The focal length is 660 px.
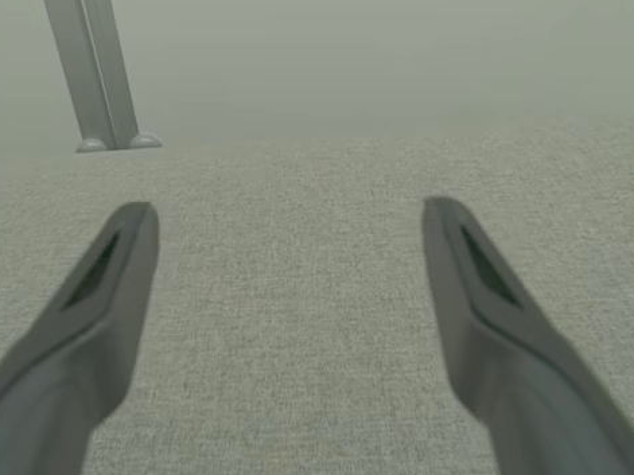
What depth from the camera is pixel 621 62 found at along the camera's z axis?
746 mm

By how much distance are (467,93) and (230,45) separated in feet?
0.905

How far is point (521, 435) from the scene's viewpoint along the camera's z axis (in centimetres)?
7.6

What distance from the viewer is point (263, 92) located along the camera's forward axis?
0.760 m

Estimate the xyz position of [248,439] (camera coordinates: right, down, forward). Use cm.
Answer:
(-2.6, 7.3, 25.1)

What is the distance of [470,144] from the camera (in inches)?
17.46

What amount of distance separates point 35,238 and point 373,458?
0.227 m

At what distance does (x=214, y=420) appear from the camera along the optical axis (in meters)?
0.257

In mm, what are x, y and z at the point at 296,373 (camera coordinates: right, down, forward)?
(-9, 54, 275)

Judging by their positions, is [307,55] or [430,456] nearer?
[430,456]

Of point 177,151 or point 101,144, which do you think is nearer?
point 177,151

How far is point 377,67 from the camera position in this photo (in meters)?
0.744

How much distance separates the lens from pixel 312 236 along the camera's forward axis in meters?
0.352

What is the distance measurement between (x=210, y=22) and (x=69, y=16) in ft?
0.526

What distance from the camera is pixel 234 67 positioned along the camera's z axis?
742mm

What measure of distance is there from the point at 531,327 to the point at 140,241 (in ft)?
0.181

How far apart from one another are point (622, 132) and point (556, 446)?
42.5 cm

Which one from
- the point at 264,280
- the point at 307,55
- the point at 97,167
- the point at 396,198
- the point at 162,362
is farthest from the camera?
the point at 307,55

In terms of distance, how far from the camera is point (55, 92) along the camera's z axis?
755 millimetres

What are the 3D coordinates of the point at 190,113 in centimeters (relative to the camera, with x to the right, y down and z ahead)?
(-15.1, -14.7, 77.4)

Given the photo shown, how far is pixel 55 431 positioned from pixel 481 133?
41.7cm

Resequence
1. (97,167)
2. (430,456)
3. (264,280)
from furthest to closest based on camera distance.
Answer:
(97,167) → (264,280) → (430,456)

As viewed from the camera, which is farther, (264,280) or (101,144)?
(101,144)
